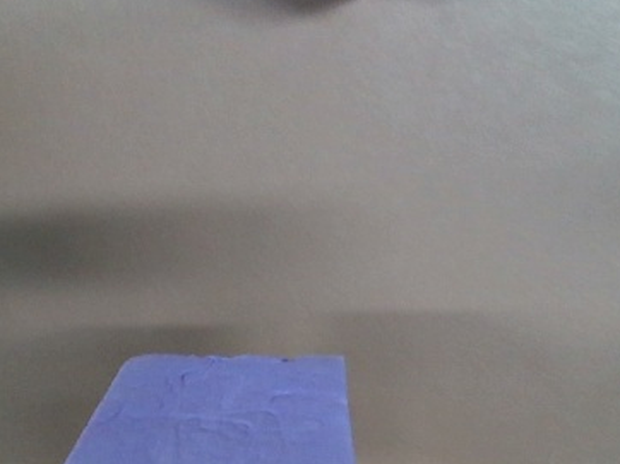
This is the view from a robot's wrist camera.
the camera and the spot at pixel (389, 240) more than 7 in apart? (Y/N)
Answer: Y
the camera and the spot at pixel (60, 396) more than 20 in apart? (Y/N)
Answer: N
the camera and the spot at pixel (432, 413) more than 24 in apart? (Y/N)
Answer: N
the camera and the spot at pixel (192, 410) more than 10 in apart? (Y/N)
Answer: N
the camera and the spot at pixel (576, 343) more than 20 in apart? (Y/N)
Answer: N
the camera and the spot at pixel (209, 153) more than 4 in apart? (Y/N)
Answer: Y
